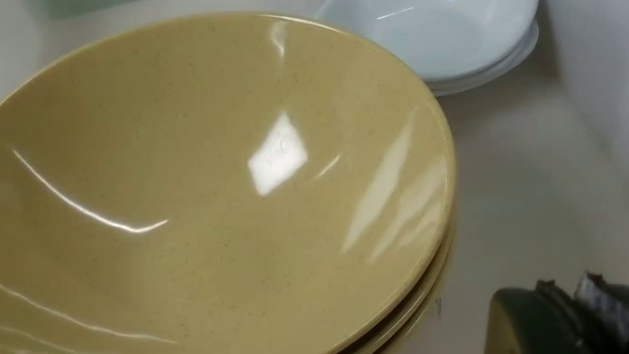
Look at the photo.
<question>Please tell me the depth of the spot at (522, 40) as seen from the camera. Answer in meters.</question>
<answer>Approx. 0.479 metres</answer>
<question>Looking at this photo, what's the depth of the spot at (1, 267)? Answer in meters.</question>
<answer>Approx. 0.345 metres</answer>
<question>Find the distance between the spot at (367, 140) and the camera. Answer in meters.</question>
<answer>Approx. 0.382 metres</answer>
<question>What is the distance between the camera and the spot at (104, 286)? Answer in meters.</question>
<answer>Approx. 0.383 metres</answer>
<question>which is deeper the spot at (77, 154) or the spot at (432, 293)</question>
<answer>The spot at (77, 154)</answer>
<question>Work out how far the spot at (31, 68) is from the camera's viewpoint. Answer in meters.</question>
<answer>Approx. 0.581 metres</answer>
